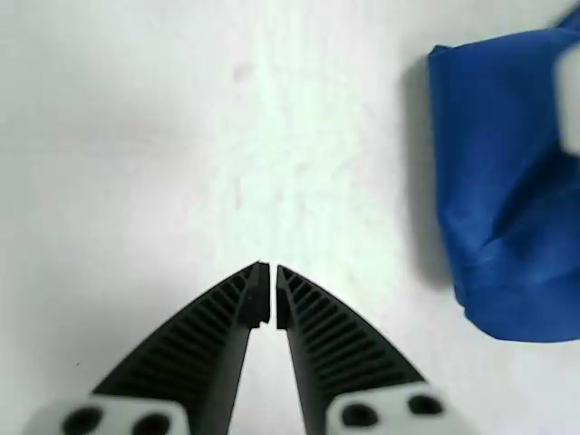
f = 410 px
From where the picture was taken, point (186, 146) is about 0.207 metres away.
The distance between the lens and point (115, 123) is 0.209 metres.
The distance between the lens and point (536, 385) is 0.210 metres.
The distance separating point (536, 385) and point (115, 123) is roughly 0.253 metres.
Relative to the camera, point (487, 146) sits at a depth of 0.178 metres.
Point (427, 43) lies at roughly 0.185 metres from the camera.
The vector from point (471, 149) to point (427, 43) has a length of 0.052 metres.
The estimated depth of point (265, 154) from the camera is 0.203 metres.
